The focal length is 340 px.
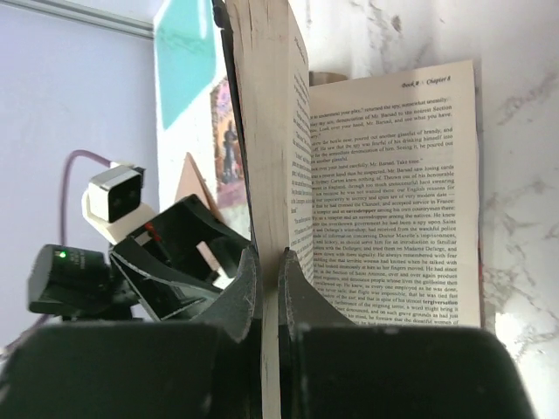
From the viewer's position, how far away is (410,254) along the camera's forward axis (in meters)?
0.26

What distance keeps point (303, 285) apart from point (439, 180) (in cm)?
19.0

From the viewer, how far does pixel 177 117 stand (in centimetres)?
72.6

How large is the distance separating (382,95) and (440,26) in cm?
6.2

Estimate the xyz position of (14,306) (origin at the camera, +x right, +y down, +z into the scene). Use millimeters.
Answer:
(-569, 209, 730)

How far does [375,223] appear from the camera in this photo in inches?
10.92

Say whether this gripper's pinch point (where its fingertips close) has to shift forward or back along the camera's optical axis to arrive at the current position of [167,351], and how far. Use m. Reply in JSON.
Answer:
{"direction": "back", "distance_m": 0.117}

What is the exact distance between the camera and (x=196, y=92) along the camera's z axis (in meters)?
0.64

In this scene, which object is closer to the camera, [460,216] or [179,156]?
[460,216]

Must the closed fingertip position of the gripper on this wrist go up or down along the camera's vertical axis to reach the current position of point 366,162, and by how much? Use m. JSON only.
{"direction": "up", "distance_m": 0.060}

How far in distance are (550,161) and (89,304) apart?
1.306 feet

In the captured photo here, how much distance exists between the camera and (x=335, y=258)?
0.979 feet

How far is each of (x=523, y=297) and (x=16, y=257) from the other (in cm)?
89.0

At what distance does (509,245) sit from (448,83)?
0.401 feet

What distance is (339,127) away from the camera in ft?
0.95

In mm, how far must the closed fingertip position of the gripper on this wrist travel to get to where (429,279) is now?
160

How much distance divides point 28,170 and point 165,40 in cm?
42.1

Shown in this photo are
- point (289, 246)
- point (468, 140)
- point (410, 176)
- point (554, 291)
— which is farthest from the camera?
point (410, 176)

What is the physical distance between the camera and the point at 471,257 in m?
0.24

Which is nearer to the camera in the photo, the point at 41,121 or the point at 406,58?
the point at 406,58

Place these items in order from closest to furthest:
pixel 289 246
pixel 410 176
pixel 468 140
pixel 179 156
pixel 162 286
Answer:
pixel 289 246
pixel 468 140
pixel 410 176
pixel 162 286
pixel 179 156

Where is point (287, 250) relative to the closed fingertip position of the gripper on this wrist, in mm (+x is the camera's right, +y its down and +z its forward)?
(6, -4, -8)

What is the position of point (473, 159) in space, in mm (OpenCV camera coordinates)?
(137, -36, 236)

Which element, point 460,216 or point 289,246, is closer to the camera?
point 289,246

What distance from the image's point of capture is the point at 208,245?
354 mm

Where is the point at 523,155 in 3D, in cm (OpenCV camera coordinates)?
(15.4, -3.4, 21.2)

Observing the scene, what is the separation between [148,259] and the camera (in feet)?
0.95
